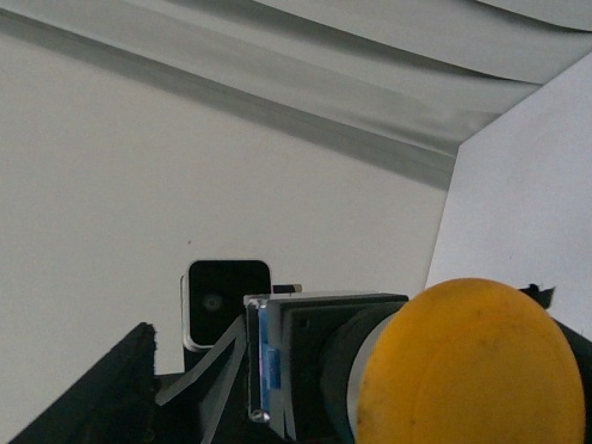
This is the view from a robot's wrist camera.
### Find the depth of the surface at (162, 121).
868 mm

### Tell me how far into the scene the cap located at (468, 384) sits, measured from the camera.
67 mm

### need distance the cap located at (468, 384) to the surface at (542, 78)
701 mm

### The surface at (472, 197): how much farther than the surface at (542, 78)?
133 mm

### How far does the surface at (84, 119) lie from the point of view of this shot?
848 mm

